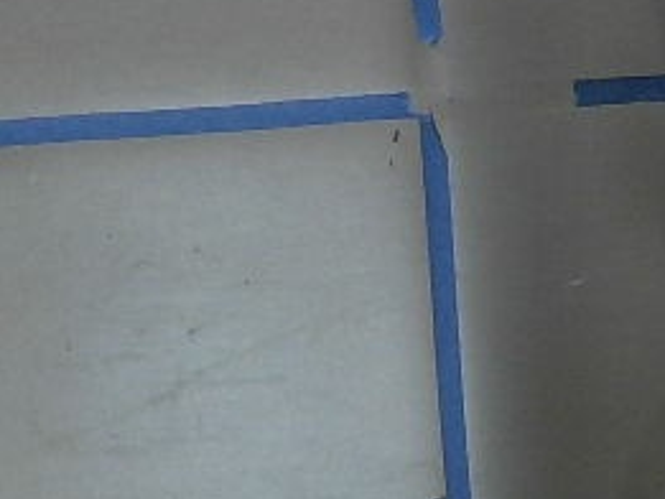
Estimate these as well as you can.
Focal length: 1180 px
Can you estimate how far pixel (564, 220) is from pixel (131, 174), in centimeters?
17.0 cm

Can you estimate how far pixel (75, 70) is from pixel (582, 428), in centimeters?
24.3 cm

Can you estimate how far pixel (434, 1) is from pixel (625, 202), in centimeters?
10.7 cm

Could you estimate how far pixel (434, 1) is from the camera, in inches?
17.7 in

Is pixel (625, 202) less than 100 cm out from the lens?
yes

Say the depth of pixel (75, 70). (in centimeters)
47.2 cm

